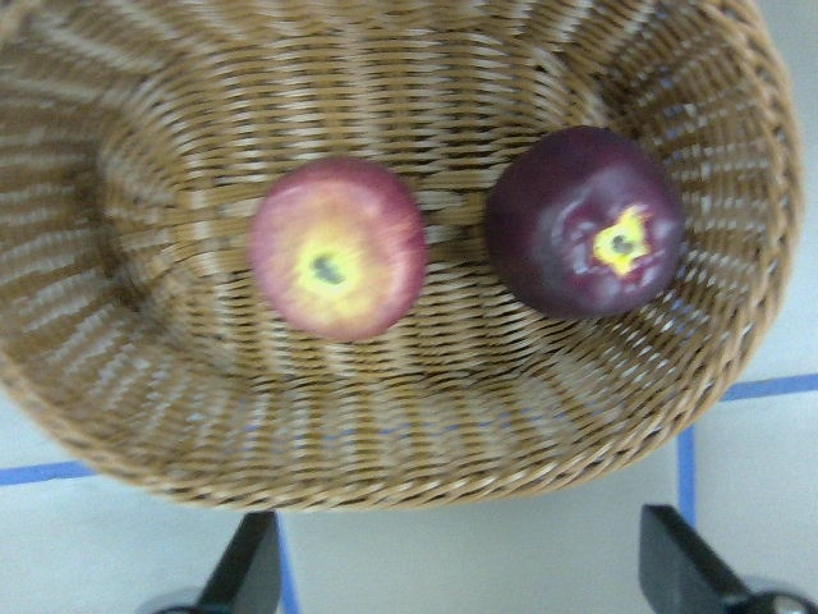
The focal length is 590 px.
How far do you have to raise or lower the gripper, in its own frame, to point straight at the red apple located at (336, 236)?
Up: 7.7 cm
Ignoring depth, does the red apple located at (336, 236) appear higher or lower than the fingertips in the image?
Higher
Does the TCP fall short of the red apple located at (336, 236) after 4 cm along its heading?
Yes
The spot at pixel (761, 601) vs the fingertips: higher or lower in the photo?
Lower
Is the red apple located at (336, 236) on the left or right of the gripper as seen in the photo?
Left
